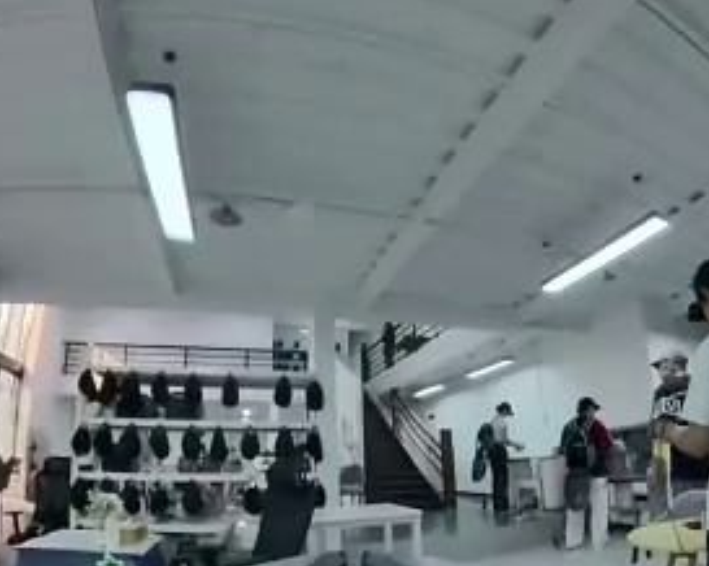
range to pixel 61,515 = 2391 millimeters
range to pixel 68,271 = 3394 millimeters
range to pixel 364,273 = 4038 millimeters
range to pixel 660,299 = 4502 millimeters
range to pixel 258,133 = 2271 millimeters
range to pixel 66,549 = 1395 millimeters
